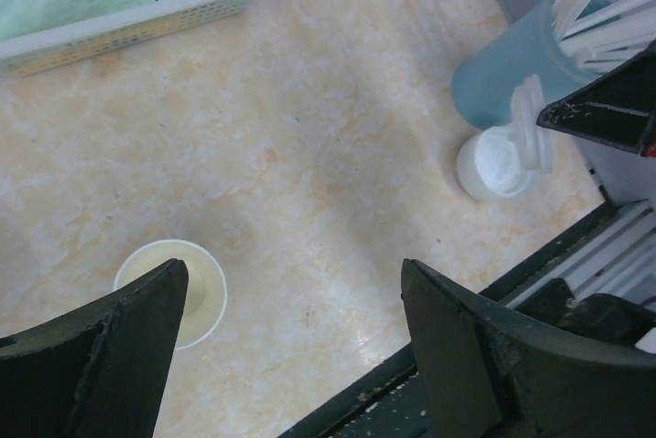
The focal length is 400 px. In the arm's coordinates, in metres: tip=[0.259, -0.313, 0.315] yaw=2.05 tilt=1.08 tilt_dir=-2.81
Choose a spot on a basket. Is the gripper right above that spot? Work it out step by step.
Basket: pixel (40, 50)
Where the gripper would land: (220, 285)
Error right in the picture: about -0.165 m
Error up in the picture: about 0.190 m
Picture right, in the arm's axes = (cos(yaw), sin(yaw)) = (cos(2.05), sin(2.05)) = (-0.461, 0.887)
Picture up, in the arm's axes = (-sin(yaw), cos(yaw)) = (-0.887, -0.461)
Move = error right * picture right + error up * picture up = -0.165 * (-0.461, 0.887) + 0.190 * (-0.887, -0.461) = (-0.092, -0.234) m
New position = tip + move = (0.259, -0.313) + (-0.092, -0.234) = (0.167, -0.547) m
Distance to move = sqrt((-0.092)^2 + (-0.234)^2) = 0.251 m
Lined up (within 0.02 m)? 0.251 >= 0.02, so no
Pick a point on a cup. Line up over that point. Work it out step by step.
Cup: pixel (204, 305)
Where the gripper would land: (220, 285)
Error right in the picture: about -0.022 m
Error up in the picture: about -0.018 m
Picture right, in the arm's axes = (cos(yaw), sin(yaw)) = (cos(2.05), sin(2.05)) = (-0.461, 0.887)
Picture up, in the arm's axes = (-sin(yaw), cos(yaw)) = (-0.887, -0.461)
Move = error right * picture right + error up * picture up = -0.022 * (-0.461, 0.887) + (-0.018) * (-0.887, -0.461) = (0.026, -0.011) m
New position = tip + move = (0.259, -0.313) + (0.026, -0.011) = (0.285, -0.324) m
Distance to move = sqrt(0.026^2 + (-0.011)^2) = 0.028 m
Lined up to begin with (within 0.02 m)? 0.028 >= 0.02, so no
